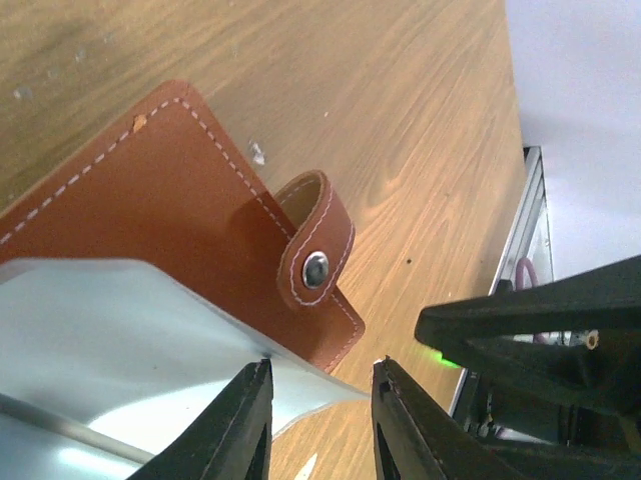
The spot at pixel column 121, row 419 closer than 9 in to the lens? yes
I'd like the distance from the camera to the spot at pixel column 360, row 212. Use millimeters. Approximately 185 mm.
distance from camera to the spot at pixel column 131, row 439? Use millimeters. Somewhere near 98 mm.
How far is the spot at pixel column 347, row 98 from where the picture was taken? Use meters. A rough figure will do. The camera is 0.17 m from the spot at pixel column 347, row 98.
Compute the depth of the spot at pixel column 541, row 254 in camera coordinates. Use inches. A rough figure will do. Its depth is about 21 in.
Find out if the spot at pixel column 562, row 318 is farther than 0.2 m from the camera no
